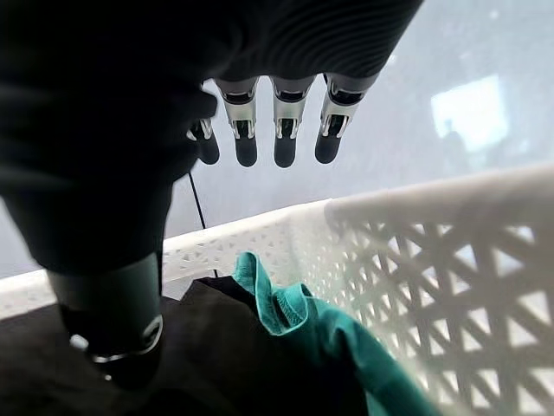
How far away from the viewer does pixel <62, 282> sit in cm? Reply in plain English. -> Relative to the camera, pixel <62, 282> sits at a depth of 6.3 centimeters.
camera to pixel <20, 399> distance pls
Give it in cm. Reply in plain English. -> Pixel <20, 399> lies at roughly 8.1 centimeters from the camera.
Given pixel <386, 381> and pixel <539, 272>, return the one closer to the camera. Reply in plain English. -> Between pixel <386, 381> and pixel <539, 272>, the lens is nearest to pixel <539, 272>.
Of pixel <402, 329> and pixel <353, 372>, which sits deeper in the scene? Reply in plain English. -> Of pixel <402, 329> and pixel <353, 372>, the camera is farther from pixel <402, 329>.
